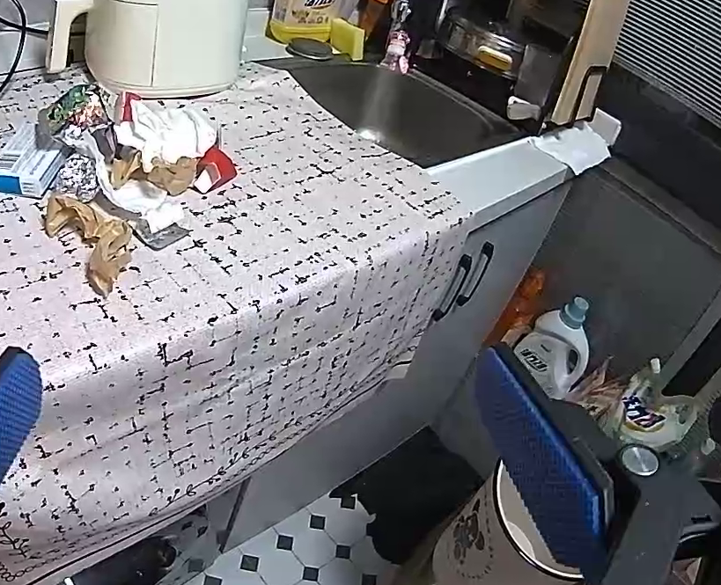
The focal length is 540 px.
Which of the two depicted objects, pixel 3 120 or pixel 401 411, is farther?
pixel 401 411

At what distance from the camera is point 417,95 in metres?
0.96

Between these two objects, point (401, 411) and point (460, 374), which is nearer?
point (401, 411)

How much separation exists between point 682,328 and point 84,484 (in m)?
1.12

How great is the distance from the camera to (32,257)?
387 millimetres

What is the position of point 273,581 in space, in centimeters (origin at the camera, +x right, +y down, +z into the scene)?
(-16.4, 67.2, 111.1)

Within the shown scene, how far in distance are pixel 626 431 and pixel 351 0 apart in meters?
1.07

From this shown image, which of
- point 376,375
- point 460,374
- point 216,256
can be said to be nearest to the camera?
point 216,256

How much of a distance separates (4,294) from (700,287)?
1163 mm

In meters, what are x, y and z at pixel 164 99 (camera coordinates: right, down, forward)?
(-0.251, -0.248, 0.636)

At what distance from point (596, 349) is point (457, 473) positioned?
498mm

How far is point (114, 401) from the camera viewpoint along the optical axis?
37.5 cm

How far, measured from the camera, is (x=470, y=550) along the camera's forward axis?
2.235ft

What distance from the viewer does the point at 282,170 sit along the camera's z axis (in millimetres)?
592

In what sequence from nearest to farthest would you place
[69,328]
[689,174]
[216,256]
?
[69,328] < [216,256] < [689,174]

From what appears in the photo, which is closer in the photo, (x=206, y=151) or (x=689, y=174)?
(x=206, y=151)

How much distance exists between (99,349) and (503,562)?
0.55 meters

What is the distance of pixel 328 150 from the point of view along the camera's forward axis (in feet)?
2.13

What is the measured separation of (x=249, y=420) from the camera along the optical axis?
0.54m

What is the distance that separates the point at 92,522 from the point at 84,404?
0.15 metres

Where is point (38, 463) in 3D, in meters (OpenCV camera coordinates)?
(-0.233, 0.141, 0.344)

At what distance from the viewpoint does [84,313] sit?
36.8 cm

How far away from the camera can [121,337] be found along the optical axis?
0.36 m
